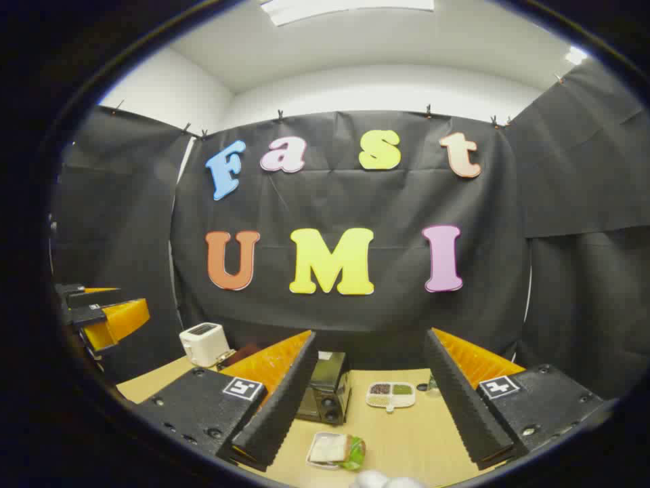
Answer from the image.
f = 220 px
(1) Estimate the camera's range to pixel (255, 141). I need it in cm. Digits only.
Solution: 95.9
(2) Estimate the camera's range to the divided dish seen at (391, 394). I need it in cm. Digits only.
Solution: 48.8
(3) Estimate the camera's range to the white toaster seen at (204, 343). I need it in cm. Digits only.
Solution: 64.6
(4) Estimate the camera's range to pixel (280, 186). I need it in cm. Digits only.
Solution: 91.7
(5) Estimate the camera's range to the oven seen at (324, 396). I need it in cm. Digits only.
Solution: 36.5
(6) Estimate the camera's range to pixel (533, 169). I need it in cm. Digits only.
Solution: 56.0
